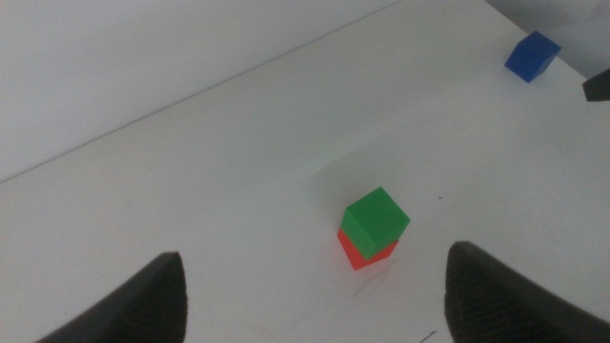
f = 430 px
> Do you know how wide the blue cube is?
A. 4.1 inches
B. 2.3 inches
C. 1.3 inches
B.
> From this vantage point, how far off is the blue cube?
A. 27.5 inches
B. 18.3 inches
A.
